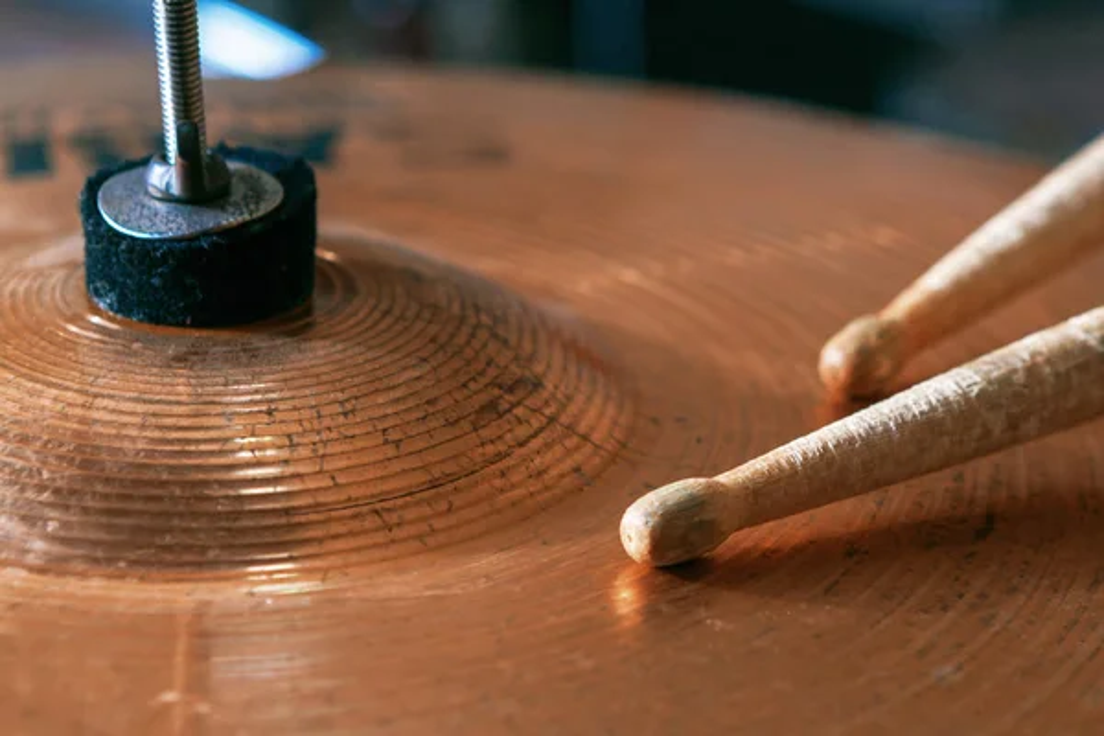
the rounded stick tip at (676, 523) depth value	24.4 centimetres
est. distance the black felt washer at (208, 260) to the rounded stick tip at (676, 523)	6.9 centimetres
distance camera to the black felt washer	26.3 centimetres
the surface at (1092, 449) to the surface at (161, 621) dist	13.0 centimetres
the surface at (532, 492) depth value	26.7 centimetres
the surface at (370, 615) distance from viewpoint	23.9 centimetres
